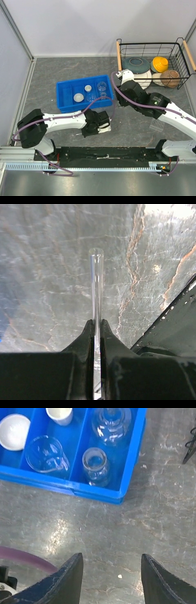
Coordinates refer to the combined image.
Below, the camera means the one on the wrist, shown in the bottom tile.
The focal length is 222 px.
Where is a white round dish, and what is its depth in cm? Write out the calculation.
Pixel: (13, 431)
Endpoints: (7, 449), (16, 413)
Apparent size = √((16 - 7)² + (449 - 413)²) = 37 px
Actual size ≈ 6.6 cm
Depth = focal length × actual size / apparent size = 222 × 6.6 / 37 = 39.6 cm
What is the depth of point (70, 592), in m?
0.103
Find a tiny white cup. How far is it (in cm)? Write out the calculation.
Pixel: (59, 408)
Endpoints: (45, 409), (72, 409)
Apparent size = 72 - 45 = 27 px
Actual size ≈ 4.5 cm
Depth = focal length × actual size / apparent size = 222 × 4.5 / 27 = 37.0 cm
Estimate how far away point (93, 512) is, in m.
0.399
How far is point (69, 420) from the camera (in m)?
0.388
